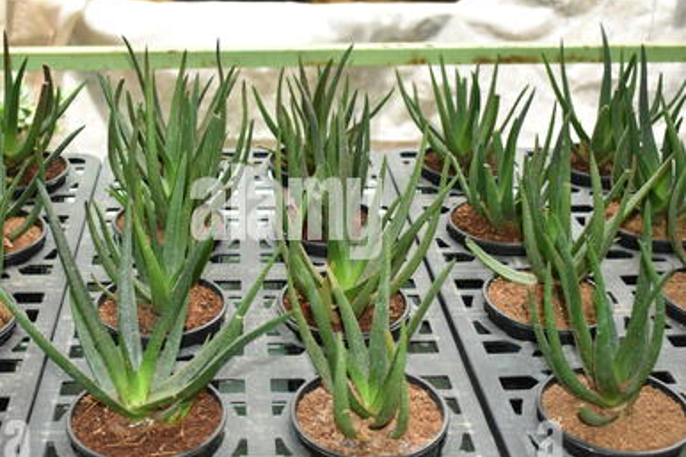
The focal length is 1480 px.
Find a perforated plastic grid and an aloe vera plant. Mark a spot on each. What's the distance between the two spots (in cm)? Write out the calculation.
Perforated plastic grid: at (271, 383), depth ≈ 124.5 cm
Aloe vera plant: at (128, 358), depth ≈ 114.6 cm
Offset in the image plane ≈ 11.3 cm
Depth offset = 124.5 - 114.6 = 9.9 cm
Straight-line distance = sqrt(offset in the image plane^2 + depth offset^2) = sqrt(11.3^2 + 9.9^2) = 15.0 cm
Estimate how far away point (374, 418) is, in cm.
116.4
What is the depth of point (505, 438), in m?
1.15
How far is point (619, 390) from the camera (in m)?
1.17
